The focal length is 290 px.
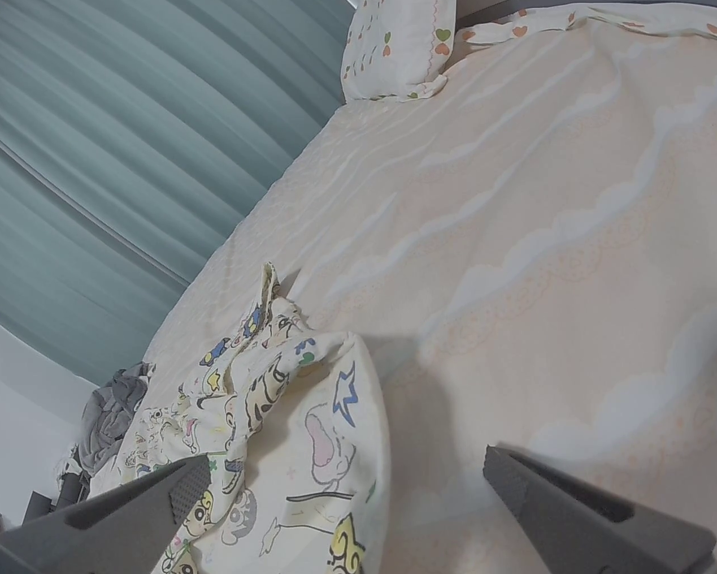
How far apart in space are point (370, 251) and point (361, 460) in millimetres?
151

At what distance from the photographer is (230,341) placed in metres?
0.294

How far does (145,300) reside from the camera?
1.624m

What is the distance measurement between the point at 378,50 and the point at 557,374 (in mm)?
605

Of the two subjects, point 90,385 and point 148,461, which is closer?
point 148,461

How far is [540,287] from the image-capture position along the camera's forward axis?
0.111 meters

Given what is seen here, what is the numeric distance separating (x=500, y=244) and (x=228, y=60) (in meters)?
1.515

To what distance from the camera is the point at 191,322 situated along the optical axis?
2.267 ft

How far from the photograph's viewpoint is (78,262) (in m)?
1.382

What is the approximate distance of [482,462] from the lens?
0.086m

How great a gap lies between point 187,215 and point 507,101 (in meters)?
1.602

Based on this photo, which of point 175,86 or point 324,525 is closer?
point 324,525

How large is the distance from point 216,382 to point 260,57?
4.784ft

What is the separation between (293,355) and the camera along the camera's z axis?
130 millimetres

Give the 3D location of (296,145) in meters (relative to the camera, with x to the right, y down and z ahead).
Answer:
(-0.295, -0.693, 1.344)

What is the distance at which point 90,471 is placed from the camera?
0.534 m

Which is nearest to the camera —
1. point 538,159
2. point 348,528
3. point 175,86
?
point 348,528

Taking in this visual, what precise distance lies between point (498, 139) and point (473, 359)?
0.175 m

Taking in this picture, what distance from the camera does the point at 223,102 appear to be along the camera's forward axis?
3.824 ft

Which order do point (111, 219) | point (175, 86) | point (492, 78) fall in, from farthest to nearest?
point (111, 219), point (175, 86), point (492, 78)

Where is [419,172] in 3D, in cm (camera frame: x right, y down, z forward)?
(5.4, -10.0, 24.8)

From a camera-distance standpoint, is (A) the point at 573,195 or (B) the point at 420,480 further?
(A) the point at 573,195

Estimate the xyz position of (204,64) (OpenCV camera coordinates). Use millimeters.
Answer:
(-675, -1028, 1052)
